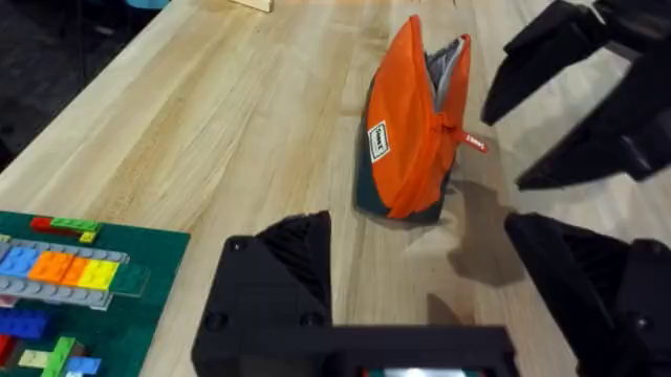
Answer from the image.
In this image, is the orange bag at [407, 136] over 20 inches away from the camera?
nope
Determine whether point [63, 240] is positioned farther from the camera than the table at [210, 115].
nope
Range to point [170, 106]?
approx. 15.9 inches
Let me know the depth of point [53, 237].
approx. 11.4 inches
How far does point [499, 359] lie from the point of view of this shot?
approx. 4.3 inches
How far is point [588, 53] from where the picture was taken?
approx. 11.3 inches
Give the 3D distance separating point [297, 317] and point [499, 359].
approx. 2.6 inches
